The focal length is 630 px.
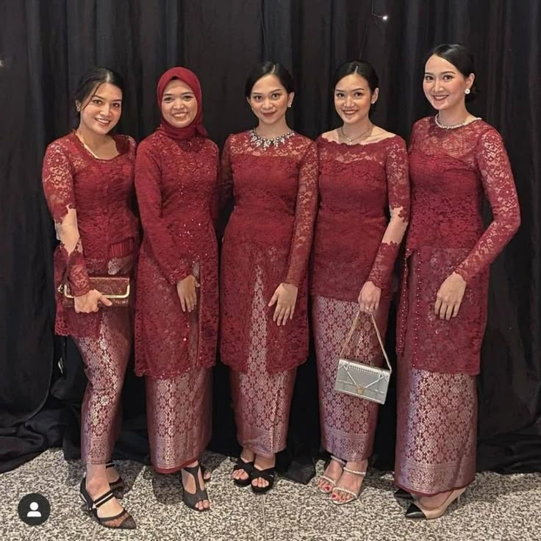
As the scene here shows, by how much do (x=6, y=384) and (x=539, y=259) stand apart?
84.4 inches

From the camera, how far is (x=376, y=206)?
207 centimetres

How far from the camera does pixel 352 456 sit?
2252mm

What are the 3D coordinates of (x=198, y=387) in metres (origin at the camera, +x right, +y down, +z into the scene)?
(-0.25, 0.40, 2.19)

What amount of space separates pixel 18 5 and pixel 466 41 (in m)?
1.63

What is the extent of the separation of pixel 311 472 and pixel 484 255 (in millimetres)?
1034

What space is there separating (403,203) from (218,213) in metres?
0.64

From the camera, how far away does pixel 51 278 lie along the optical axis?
247cm

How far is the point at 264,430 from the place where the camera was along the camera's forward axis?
225 centimetres

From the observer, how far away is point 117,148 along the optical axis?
2.07 metres

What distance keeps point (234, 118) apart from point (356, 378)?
1.07 m

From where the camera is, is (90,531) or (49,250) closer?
(90,531)

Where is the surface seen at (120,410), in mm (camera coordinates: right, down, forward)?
(-534, 500, 2264)

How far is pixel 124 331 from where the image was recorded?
6.88 feet

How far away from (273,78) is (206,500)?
4.66 ft

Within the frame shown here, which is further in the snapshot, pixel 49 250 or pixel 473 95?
pixel 49 250

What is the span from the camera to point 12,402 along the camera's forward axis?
2562 mm

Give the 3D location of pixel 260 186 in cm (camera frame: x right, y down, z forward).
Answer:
(-3, -27, 207)

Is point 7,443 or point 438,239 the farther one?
point 7,443

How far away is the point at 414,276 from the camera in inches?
80.4

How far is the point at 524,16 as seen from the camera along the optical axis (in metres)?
2.32
